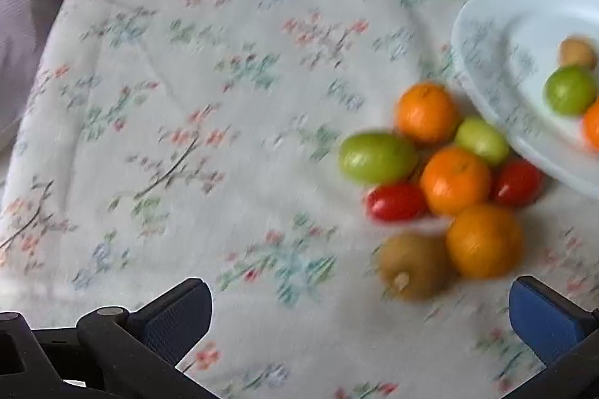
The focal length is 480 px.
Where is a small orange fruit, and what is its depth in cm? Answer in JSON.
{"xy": [455, 182], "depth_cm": 21.6}
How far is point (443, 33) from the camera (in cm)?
31.0
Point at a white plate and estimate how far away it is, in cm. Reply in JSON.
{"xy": [509, 31], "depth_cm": 30.3}
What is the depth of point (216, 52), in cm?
29.1
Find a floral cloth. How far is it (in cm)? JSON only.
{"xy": [207, 69], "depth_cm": 28.1}
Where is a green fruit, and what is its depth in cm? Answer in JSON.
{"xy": [369, 156], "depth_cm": 22.1}
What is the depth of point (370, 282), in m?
0.207
